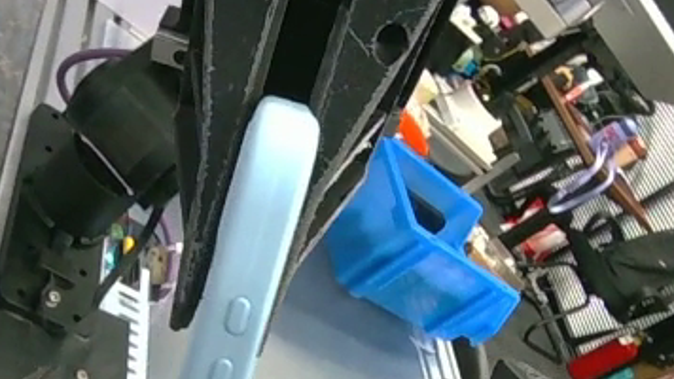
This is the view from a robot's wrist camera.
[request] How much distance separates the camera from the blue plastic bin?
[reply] 74.8 cm
